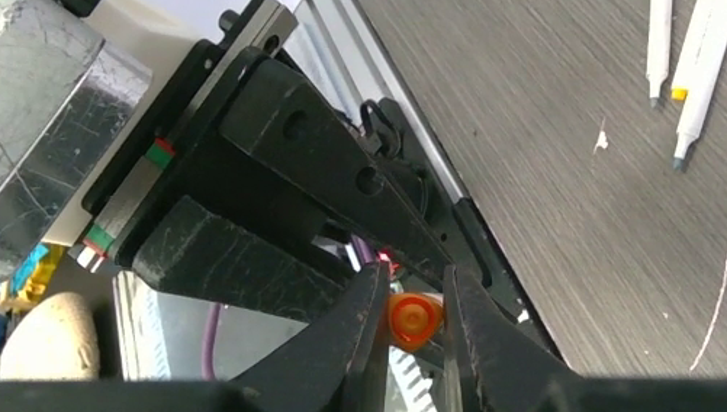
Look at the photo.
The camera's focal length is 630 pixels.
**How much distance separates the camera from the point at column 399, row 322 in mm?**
Maybe 146 mm.

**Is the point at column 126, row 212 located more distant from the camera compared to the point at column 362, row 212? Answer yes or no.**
no

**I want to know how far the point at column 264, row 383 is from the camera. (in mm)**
80 mm, roughly.

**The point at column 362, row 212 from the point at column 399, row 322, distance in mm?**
Around 43 mm, point to point.

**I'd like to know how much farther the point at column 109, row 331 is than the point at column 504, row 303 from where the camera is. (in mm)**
That's about 566 mm.

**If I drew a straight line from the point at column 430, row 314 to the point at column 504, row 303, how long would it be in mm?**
Roughly 280 mm in a straight line.

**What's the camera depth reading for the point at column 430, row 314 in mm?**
147 mm or so.

